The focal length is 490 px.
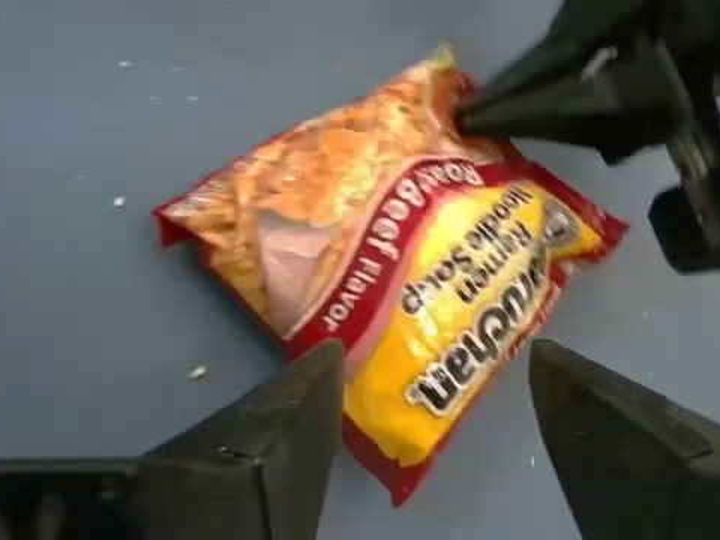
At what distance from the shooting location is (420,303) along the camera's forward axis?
0.486 ft

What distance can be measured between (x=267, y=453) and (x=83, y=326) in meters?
0.095

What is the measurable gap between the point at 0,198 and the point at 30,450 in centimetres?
6.5

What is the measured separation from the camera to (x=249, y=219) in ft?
0.488

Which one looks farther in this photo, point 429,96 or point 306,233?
point 429,96

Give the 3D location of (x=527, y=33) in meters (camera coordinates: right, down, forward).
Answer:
(0.099, -0.140, 0.280)

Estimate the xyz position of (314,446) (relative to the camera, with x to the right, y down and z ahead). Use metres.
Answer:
(-0.008, 0.030, 0.082)

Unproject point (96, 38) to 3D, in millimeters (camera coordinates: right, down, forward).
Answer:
(-83, -73, 158)

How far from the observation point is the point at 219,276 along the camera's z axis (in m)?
0.150

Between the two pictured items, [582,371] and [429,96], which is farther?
[429,96]

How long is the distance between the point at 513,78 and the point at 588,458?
0.504 ft

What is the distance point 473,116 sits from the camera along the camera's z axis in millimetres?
187

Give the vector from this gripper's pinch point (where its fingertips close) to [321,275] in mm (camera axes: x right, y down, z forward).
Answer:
(-29, -18, 37)

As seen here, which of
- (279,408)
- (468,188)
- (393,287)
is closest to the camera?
(279,408)

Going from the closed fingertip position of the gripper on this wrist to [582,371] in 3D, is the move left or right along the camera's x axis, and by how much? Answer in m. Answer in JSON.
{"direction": "right", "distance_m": 0.022}

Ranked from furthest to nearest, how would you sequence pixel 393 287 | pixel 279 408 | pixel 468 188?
1. pixel 468 188
2. pixel 393 287
3. pixel 279 408

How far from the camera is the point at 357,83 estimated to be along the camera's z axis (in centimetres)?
21.0

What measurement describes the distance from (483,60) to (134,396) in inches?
9.02

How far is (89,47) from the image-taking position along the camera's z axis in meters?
0.156

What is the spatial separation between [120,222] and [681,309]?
298 mm

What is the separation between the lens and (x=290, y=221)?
0.490 ft

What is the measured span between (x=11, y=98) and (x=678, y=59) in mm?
229

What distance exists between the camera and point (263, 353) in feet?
0.503

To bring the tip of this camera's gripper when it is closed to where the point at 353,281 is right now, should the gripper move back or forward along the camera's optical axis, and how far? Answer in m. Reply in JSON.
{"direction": "forward", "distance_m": 0.038}

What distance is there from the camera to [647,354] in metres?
0.252

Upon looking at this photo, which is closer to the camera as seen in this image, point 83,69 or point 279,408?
point 279,408

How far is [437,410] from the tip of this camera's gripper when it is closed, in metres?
0.042
